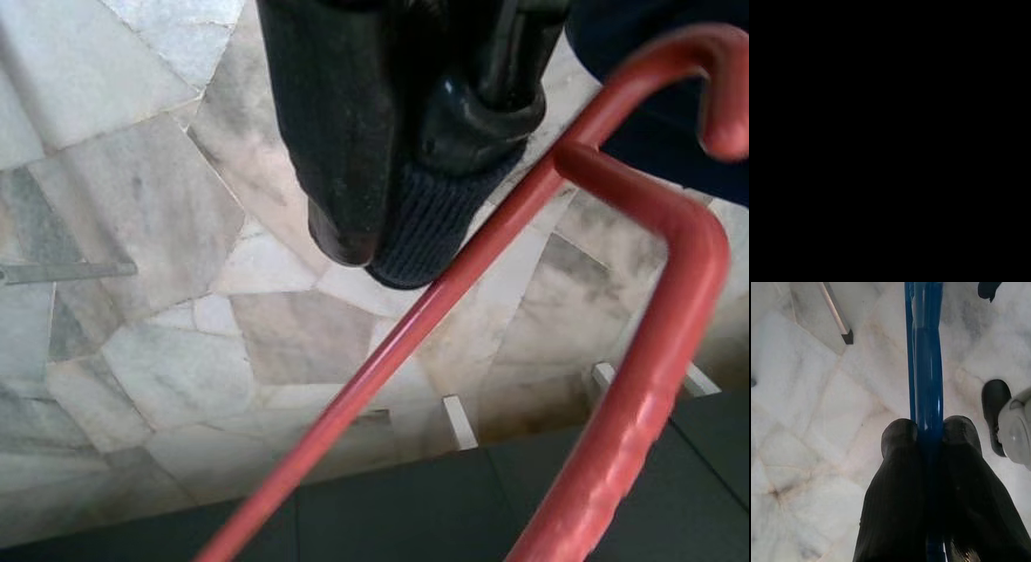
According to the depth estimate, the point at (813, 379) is 67.3 centimeters from the camera.
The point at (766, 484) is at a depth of 78.7 centimeters.
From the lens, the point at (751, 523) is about 84.3 centimeters away.
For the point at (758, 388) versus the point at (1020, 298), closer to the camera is the point at (1020, 298).
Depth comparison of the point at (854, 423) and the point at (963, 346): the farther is the point at (854, 423).
